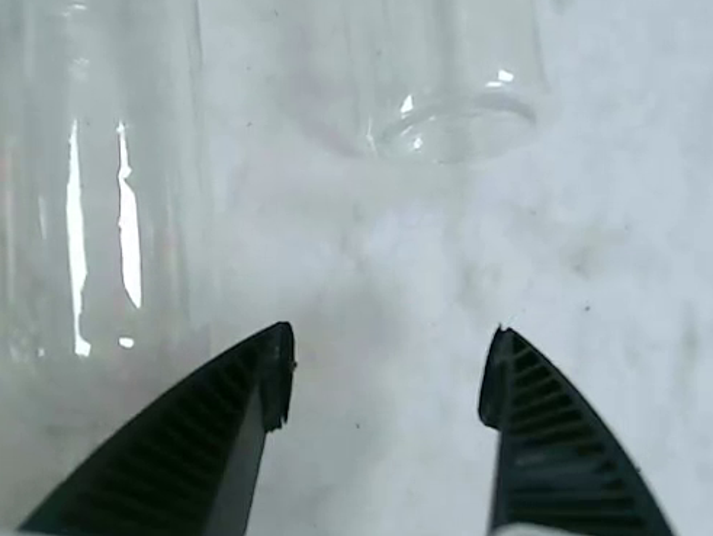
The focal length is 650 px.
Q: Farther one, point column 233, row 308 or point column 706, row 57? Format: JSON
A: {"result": "point column 706, row 57"}
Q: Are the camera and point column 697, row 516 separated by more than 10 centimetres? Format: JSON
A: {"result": true}
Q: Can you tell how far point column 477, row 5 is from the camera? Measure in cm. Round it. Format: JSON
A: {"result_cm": 19}
